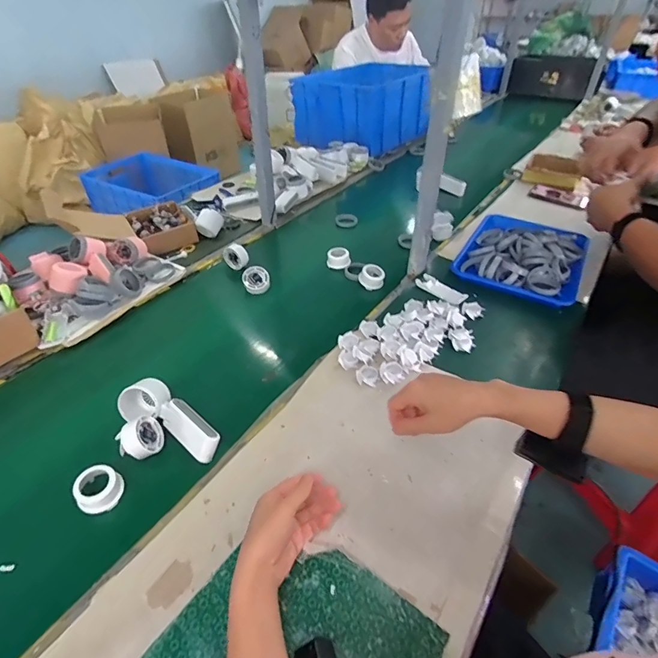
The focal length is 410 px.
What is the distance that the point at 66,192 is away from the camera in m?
2.304

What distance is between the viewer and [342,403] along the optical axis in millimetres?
627

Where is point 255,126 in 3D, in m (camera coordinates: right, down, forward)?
(-0.169, -0.463, 0.937)

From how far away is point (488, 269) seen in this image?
846mm

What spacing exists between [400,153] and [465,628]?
1.485m

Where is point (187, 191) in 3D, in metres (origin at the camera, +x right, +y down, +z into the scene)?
(-0.723, -0.704, 2.088)

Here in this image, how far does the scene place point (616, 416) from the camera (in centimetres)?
41.1

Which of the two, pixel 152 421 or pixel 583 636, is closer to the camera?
pixel 152 421

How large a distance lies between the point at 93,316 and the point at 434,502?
2.207 feet

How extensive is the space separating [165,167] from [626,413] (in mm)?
2563

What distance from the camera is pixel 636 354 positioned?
796mm

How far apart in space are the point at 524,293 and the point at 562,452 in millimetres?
457

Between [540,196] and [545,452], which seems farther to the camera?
[540,196]

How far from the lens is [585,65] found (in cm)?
195.1

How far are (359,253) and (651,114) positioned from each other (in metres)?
0.823

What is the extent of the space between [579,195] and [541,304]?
553 mm

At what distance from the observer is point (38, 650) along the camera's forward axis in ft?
1.282

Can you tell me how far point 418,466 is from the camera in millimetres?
547

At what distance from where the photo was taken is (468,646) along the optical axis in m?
0.395

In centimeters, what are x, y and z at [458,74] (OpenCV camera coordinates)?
(21.3, -41.7, 67.0)

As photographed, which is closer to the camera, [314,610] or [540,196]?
[314,610]

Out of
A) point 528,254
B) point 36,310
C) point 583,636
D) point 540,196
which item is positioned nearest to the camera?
point 36,310

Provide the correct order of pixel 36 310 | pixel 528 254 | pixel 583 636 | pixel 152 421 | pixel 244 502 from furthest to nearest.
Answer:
pixel 583 636 → pixel 528 254 → pixel 36 310 → pixel 152 421 → pixel 244 502
